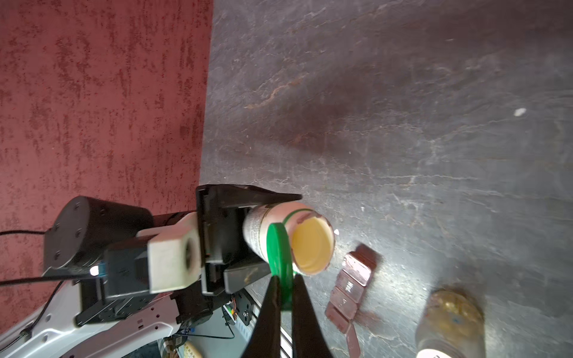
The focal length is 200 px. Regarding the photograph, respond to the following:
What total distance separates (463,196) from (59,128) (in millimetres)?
772

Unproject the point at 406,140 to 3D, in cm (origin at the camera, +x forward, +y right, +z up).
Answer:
(25.6, 15.7, 4.0)

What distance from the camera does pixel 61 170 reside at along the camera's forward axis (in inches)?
19.23

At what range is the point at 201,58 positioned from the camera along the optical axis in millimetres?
651

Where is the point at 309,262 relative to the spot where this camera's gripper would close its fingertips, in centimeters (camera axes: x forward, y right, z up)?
(4.0, 1.9, -0.5)

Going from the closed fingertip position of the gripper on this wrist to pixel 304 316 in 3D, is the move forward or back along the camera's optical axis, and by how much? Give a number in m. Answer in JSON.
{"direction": "back", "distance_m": 0.025}

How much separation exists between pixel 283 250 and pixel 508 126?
25.4 cm

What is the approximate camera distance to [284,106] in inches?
15.72

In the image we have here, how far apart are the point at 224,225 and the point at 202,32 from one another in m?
0.665

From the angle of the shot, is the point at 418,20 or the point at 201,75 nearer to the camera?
the point at 418,20

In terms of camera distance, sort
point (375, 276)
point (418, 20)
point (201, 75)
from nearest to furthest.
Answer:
point (418, 20) → point (375, 276) → point (201, 75)

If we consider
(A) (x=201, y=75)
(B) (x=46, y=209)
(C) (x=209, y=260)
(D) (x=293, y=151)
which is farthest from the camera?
(A) (x=201, y=75)

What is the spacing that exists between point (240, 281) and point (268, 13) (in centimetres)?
47.0

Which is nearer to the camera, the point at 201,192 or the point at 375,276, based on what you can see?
the point at 201,192

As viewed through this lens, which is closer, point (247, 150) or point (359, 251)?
point (359, 251)

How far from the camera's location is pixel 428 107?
0.782ft

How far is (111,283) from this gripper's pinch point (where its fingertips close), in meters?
0.101

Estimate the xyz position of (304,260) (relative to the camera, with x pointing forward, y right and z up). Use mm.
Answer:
(133, 14, -54)

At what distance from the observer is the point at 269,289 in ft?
0.278

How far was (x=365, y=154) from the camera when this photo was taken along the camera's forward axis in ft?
0.957

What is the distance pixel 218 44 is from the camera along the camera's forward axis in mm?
562

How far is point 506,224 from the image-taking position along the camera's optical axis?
19.9 centimetres

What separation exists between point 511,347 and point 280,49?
49.9 centimetres

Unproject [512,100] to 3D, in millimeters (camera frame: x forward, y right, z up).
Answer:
(193, 221, 66)

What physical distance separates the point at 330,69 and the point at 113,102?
55.7 cm

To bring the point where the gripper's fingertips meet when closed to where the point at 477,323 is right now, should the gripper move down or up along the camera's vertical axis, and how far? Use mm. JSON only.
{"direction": "down", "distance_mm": 87}

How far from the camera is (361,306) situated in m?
0.304
